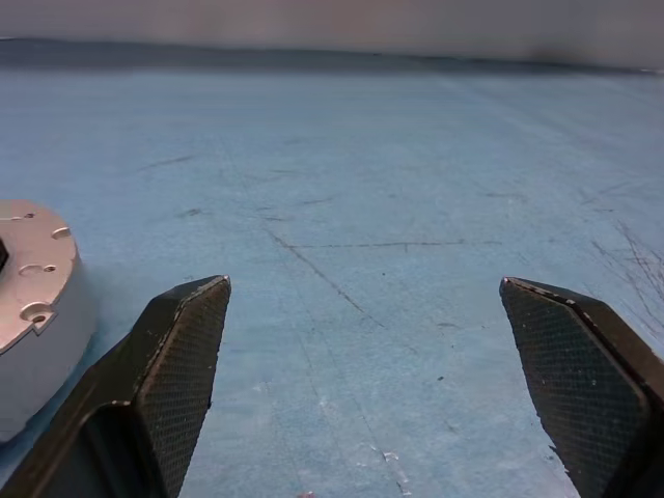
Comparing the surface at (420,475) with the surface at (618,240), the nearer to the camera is the surface at (420,475).
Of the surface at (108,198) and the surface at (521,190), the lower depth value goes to the surface at (108,198).
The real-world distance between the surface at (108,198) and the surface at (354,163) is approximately 0.174 m.
